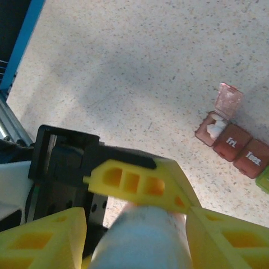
The containers located at column 243, row 154 on the left side of the tool? Answer yes or no.
No.
The containers located at column 243, row 154: still ahead of the fingertips after they advance 0.058 m in the direction they face? Answer yes or no.
Yes.
